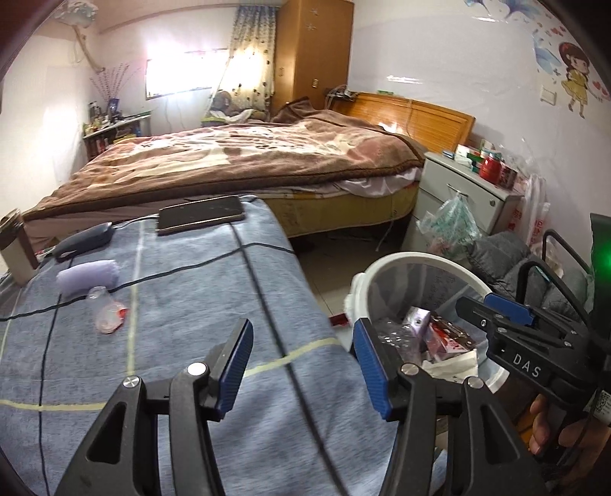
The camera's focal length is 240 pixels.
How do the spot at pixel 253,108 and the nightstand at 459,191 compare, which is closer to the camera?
nightstand at 459,191
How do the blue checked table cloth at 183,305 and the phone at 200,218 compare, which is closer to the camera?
blue checked table cloth
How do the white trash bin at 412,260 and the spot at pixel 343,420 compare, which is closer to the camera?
spot at pixel 343,420
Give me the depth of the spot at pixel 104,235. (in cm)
29.6
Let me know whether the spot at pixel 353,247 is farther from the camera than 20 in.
yes
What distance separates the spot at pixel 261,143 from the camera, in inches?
45.3
